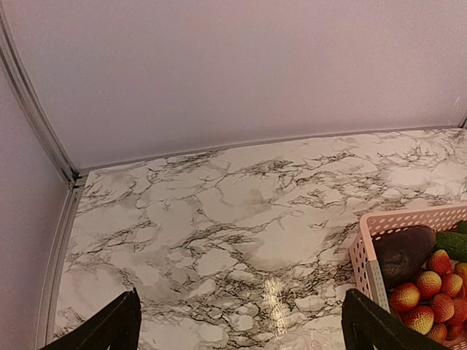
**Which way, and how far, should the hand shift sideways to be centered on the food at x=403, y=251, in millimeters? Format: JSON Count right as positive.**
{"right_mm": 207}

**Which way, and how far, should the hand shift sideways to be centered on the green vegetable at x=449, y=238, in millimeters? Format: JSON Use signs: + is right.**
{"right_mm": 324}

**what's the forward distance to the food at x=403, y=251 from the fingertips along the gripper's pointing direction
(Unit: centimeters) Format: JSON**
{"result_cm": 13.2}

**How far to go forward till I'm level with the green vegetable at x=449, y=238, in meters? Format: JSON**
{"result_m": 0.150}

